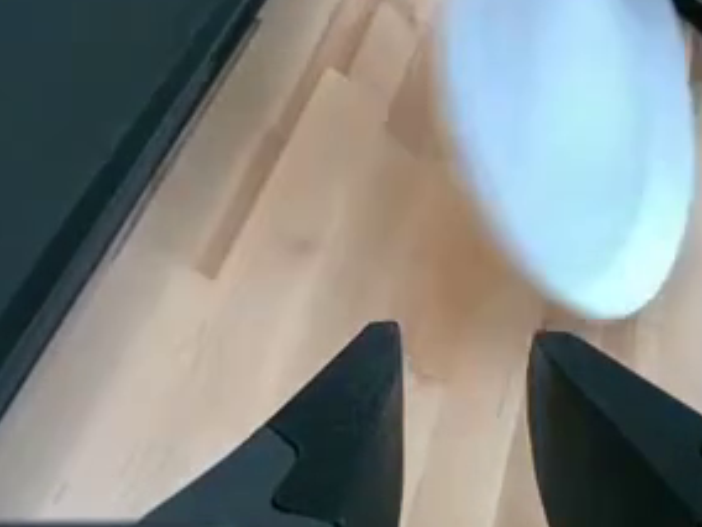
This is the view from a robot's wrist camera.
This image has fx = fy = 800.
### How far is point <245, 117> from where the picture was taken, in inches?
16.5 inches

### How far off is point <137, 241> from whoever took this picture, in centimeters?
37.0 centimeters

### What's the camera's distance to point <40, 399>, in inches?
12.9 inches

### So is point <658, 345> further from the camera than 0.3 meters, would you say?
yes

